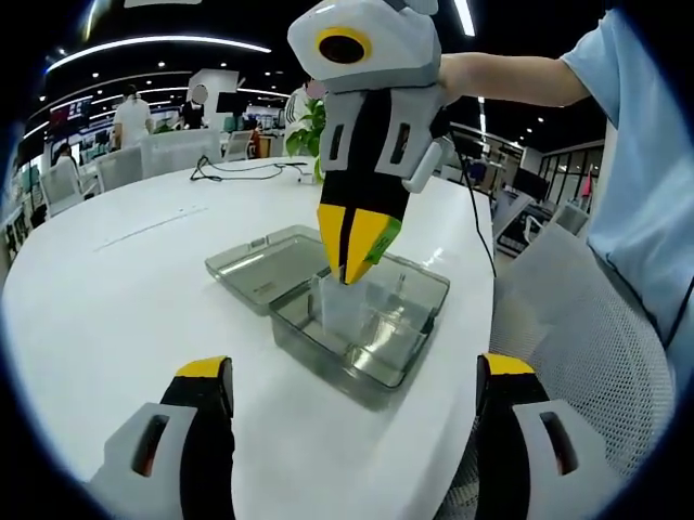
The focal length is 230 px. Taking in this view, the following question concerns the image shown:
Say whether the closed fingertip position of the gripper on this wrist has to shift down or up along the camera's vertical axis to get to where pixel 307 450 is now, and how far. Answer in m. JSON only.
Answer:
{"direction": "down", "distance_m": 0.072}

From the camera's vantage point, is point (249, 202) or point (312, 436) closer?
point (312, 436)

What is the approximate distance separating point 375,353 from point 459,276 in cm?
23.0

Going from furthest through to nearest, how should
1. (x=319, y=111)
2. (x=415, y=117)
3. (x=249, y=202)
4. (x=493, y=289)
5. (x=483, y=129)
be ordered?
1. (x=483, y=129)
2. (x=319, y=111)
3. (x=249, y=202)
4. (x=493, y=289)
5. (x=415, y=117)

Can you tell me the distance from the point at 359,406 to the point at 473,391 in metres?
0.112

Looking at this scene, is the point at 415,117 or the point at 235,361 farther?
the point at 235,361

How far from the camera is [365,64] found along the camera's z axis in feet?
0.288

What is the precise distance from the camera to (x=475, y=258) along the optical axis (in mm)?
435

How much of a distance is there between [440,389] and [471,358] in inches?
2.39

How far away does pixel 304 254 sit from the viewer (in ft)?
0.945

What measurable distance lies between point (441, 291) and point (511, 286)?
0.611ft

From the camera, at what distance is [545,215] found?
2.001m

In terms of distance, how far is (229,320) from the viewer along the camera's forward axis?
7.84 inches

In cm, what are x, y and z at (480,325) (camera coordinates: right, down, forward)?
(16.6, 8.7, 25.5)

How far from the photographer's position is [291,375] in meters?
0.166

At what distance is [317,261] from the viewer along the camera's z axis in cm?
27.6

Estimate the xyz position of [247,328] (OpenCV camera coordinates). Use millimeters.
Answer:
(-101, 67, 197)

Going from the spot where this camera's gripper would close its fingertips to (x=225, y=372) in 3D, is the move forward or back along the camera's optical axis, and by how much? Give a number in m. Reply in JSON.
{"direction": "back", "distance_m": 0.032}

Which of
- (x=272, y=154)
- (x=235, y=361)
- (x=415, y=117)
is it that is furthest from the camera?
(x=272, y=154)

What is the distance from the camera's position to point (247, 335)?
0.190m

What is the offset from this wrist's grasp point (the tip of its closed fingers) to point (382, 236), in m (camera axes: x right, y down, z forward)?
(0.012, -0.071, 0.007)

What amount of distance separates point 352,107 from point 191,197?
0.551 m

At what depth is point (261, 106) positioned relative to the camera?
4.096m

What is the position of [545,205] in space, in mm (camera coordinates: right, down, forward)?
(2723, -758, 2306)

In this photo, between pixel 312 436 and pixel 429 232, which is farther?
pixel 429 232

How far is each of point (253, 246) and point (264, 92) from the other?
5.684 m

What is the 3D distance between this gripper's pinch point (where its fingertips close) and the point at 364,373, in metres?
0.021
